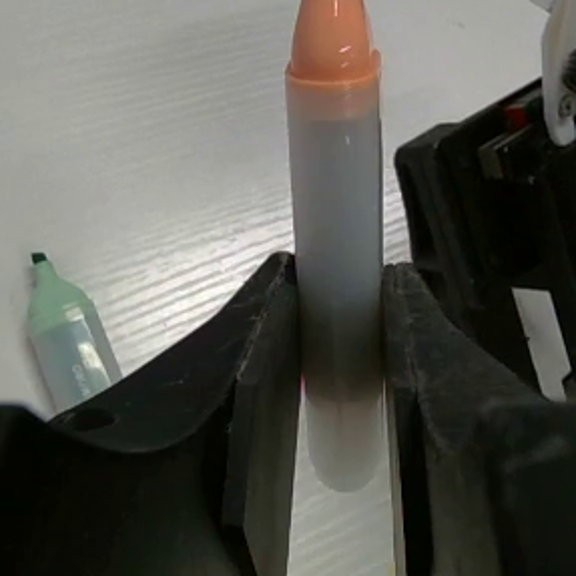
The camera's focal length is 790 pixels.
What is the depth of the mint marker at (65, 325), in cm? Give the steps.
Physical size ≈ 2.3 cm
Edge pixels: (31, 339), (96, 313)
Size in pixels = √((96 - 31)² + (339 - 313)²) = 70 px
Depth = focal length · physical size / size in pixels = 790 · 2.3 / 70 = 26.0 cm
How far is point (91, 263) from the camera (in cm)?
29.5
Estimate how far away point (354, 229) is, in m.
0.120
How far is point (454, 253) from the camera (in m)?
0.215
